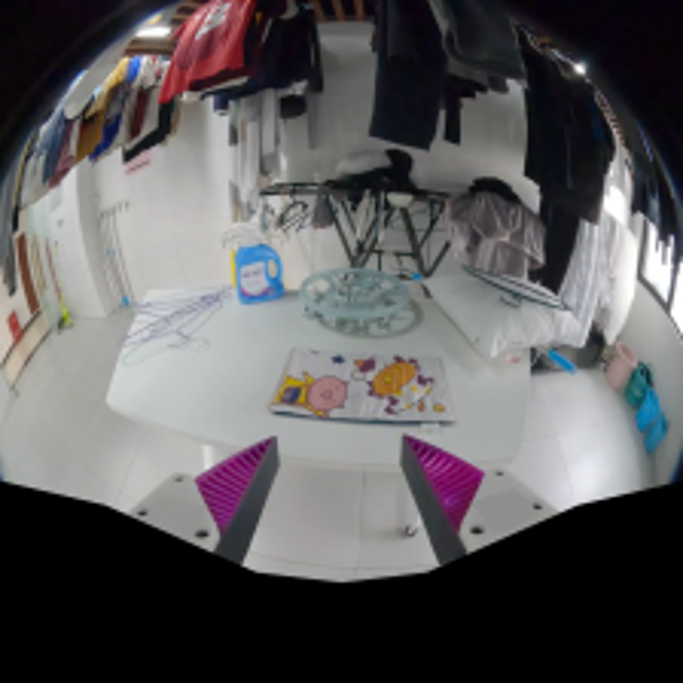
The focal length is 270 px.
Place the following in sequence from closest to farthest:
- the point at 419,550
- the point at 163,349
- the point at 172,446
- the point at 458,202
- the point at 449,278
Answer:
the point at 163,349, the point at 449,278, the point at 419,550, the point at 458,202, the point at 172,446

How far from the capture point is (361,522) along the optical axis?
0.949m

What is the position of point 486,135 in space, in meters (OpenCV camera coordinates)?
(0.996, -1.412, 1.190)

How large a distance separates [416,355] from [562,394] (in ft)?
6.033

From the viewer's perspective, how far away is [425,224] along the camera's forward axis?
1609 millimetres

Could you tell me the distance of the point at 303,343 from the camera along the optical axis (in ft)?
2.165

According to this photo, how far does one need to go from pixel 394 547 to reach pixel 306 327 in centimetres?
96.3

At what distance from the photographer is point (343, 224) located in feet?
5.581

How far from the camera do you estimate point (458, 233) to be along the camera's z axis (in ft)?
3.600

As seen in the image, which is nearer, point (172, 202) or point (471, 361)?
point (471, 361)

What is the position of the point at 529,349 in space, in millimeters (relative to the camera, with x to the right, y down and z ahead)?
(531, 24, 622)

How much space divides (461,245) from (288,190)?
0.894 meters

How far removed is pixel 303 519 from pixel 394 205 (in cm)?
150.0

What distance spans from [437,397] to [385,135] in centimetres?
54.5

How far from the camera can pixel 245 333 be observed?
688 millimetres

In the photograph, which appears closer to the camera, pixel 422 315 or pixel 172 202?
pixel 422 315

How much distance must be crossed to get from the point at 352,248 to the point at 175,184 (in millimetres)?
1545

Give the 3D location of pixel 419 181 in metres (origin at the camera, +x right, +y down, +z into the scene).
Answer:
(0.437, -0.900, 1.272)

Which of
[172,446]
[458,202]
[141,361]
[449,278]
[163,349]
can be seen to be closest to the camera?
[141,361]

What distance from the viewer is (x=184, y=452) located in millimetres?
1195

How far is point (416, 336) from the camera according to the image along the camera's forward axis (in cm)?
69.6

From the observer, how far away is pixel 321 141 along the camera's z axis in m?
1.355

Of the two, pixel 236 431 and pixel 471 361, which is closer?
pixel 236 431
